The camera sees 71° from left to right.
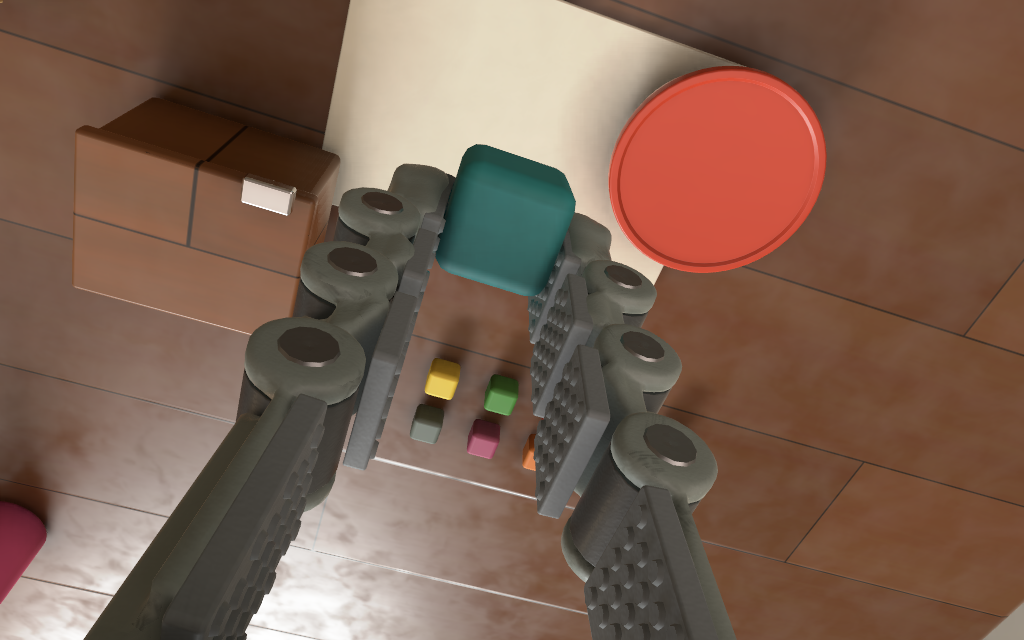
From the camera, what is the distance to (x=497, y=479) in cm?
65.7

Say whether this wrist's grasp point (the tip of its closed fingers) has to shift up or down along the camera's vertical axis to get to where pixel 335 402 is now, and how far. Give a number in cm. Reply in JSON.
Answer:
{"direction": "down", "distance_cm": 2.0}

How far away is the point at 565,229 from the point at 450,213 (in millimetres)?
23

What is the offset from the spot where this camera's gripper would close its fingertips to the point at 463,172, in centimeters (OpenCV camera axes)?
(-0.5, -1.9, -1.2)

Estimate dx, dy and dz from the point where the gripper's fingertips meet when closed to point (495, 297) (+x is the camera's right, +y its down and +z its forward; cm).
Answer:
(-0.8, -0.8, 40.8)

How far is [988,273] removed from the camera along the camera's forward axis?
53.8 centimetres

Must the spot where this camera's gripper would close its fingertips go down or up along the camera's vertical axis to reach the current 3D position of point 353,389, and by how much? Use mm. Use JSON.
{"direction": "down", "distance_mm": 18}

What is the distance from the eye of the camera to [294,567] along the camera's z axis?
2.382 feet

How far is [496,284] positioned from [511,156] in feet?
0.091

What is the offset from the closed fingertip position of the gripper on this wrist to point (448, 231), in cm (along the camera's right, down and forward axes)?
(-0.8, -0.8, -0.8)

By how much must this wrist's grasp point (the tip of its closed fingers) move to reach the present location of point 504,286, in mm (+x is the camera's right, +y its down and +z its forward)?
(3, 3, -4)

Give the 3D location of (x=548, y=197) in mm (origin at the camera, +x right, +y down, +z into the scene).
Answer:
(7, -23, 138)

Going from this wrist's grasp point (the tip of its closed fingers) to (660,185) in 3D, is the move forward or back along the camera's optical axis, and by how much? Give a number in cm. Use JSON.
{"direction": "forward", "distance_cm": 30.9}

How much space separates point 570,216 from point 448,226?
2.4 cm

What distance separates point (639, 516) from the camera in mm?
90

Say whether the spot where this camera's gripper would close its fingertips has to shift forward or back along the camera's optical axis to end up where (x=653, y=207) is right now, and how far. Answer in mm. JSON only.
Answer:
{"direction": "forward", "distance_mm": 317}

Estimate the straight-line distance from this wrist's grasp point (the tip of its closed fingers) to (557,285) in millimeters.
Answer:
15

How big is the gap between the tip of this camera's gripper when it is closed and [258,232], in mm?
320

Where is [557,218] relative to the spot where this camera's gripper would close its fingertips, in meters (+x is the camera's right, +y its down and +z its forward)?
(0.014, -0.010, -0.010)

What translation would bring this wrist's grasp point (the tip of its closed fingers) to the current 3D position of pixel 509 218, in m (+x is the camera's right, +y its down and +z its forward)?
(0.004, -0.010, -0.010)
